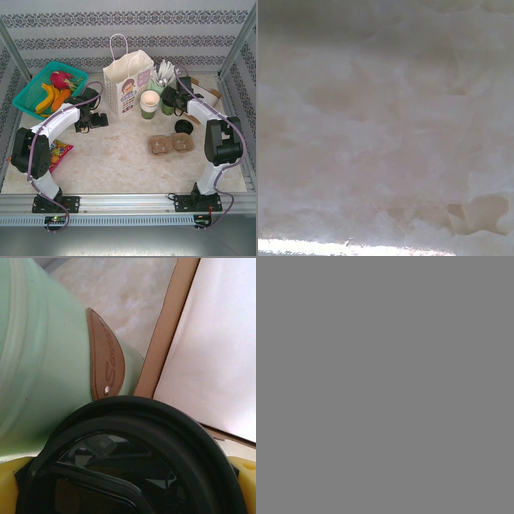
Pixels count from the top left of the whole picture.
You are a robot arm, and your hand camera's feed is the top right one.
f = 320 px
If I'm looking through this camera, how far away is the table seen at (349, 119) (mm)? The camera is 170 mm from the table seen at (349, 119).
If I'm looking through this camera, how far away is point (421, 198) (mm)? The camera is 188 mm from point (421, 198).
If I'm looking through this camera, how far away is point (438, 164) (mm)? The camera is 187 mm from point (438, 164).
